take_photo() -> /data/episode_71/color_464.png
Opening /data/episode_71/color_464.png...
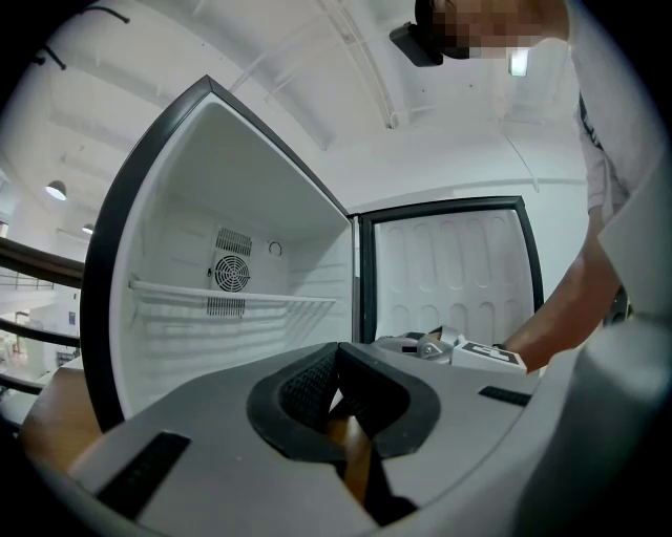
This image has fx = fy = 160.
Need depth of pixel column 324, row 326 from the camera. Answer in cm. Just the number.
41.1
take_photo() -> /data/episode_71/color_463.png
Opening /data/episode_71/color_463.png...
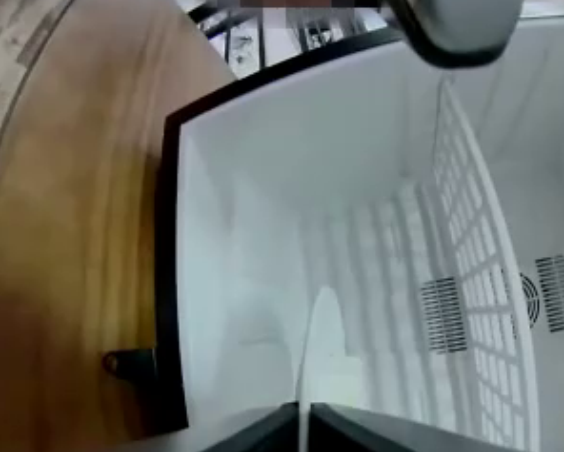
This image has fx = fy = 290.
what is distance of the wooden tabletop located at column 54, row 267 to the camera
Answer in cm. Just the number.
16.6
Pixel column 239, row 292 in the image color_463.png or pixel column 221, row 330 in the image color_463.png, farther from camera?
pixel column 239, row 292 in the image color_463.png
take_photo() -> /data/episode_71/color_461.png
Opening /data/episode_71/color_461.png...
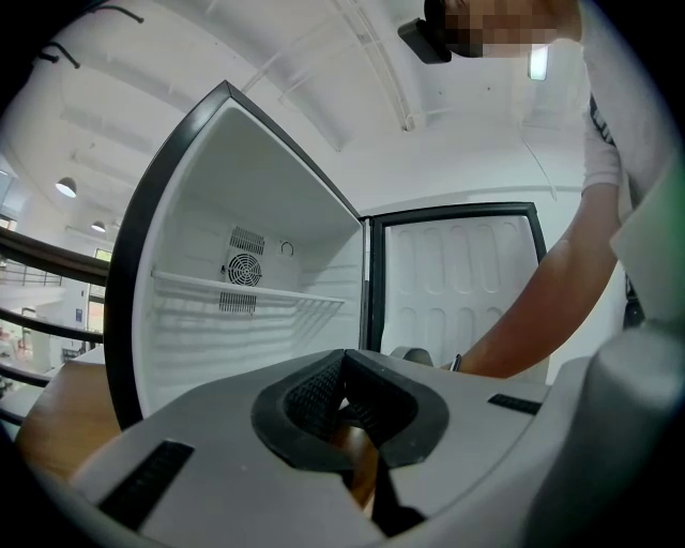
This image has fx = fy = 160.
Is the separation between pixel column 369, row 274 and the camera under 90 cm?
Yes.
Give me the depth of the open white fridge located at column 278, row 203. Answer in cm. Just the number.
33.0
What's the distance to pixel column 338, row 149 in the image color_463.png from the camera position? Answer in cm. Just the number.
29.7
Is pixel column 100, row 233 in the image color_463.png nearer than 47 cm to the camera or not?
Yes.
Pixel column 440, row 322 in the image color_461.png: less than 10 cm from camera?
No.
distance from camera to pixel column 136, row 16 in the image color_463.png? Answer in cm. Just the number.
28.5
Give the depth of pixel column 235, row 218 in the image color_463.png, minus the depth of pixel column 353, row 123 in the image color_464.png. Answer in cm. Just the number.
-202.6
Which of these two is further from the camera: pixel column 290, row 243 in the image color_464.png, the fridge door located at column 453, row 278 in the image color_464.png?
pixel column 290, row 243 in the image color_464.png
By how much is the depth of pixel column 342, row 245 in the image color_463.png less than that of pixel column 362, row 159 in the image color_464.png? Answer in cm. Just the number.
206.4
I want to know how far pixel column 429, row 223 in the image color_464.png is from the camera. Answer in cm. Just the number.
34.8
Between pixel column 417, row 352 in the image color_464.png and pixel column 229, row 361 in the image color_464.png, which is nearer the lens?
pixel column 417, row 352 in the image color_464.png
